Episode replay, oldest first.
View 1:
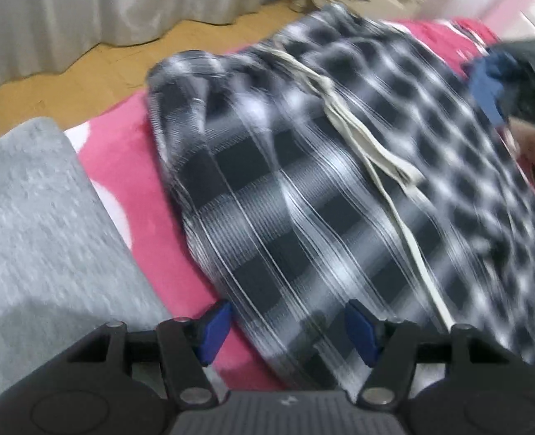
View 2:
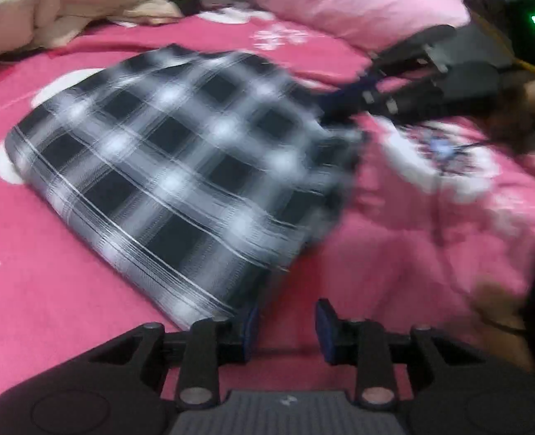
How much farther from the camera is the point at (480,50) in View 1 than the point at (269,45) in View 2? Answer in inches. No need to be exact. 8 inches
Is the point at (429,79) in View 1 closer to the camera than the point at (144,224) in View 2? no
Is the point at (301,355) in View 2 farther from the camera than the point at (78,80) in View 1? no
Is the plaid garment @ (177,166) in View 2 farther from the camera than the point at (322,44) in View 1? no
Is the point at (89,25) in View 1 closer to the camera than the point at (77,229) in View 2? no
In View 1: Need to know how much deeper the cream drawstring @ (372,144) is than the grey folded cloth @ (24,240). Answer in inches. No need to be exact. 5 inches
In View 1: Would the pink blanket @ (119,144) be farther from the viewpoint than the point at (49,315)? yes
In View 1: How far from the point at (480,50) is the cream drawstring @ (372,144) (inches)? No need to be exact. 32 inches
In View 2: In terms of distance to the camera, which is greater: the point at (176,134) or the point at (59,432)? the point at (176,134)
